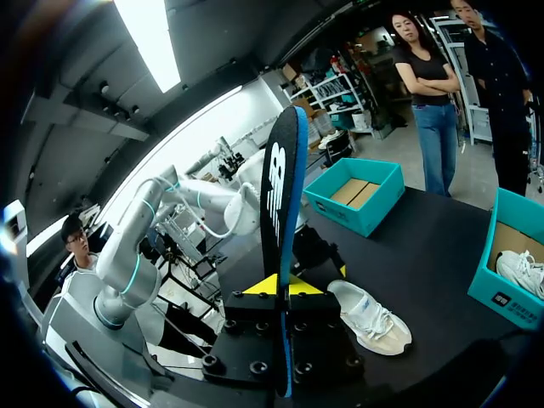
Between point <166, 248> and point <222, 274>, the greater distance from the camera belongs to point <166, 248>.
Of point <321, 261> and point <331, 228>, the one in front from the camera's view is point <321, 261>.
Ranking point <343, 70> and point <187, 135> by depth, the farther comes out as point <187, 135>.
Seen from the camera, point <156, 167> lies at a depth of 3.7 m.
From point <343, 70> to point <166, 248> it is 4.1 m.
